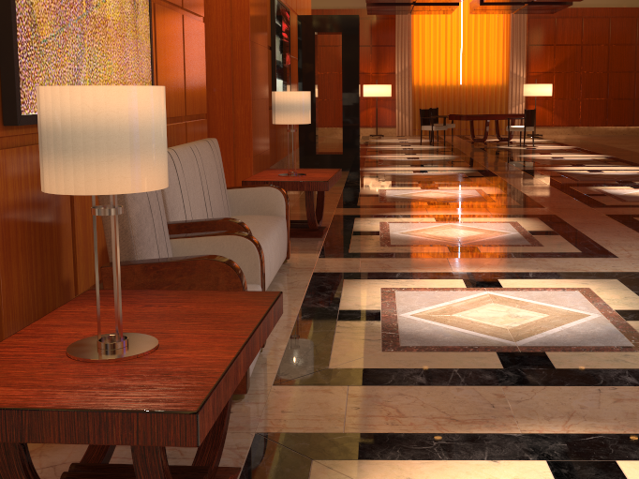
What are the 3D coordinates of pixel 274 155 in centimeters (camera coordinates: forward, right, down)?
(1171, -62, -119)

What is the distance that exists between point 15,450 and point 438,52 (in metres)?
23.3

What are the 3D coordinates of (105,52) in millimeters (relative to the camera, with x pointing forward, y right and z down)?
(4271, -1093, -960)

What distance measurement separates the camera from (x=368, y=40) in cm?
2435

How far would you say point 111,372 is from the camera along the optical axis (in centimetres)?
220

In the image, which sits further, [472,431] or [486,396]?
[486,396]

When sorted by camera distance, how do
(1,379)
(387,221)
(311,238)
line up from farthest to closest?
(387,221), (311,238), (1,379)

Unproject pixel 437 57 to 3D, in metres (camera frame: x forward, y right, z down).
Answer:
(24.24, 3.48, -5.39)

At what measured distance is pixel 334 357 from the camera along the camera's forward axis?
4.00 meters

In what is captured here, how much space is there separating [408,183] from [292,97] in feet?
15.7

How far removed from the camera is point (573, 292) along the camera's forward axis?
5165 millimetres

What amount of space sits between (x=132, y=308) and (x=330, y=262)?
3.44 metres

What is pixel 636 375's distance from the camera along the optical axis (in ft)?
12.0

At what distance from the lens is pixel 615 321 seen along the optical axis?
4500mm

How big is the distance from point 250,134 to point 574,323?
490 cm

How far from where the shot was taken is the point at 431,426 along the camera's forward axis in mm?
3150

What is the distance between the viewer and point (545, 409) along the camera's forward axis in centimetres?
330

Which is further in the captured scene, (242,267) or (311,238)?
(311,238)

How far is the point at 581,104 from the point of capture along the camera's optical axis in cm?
2422

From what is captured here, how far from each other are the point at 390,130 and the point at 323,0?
4.33m

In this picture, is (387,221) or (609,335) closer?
(609,335)

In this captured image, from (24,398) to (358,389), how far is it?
178 centimetres

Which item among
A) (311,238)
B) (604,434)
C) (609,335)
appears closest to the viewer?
(604,434)
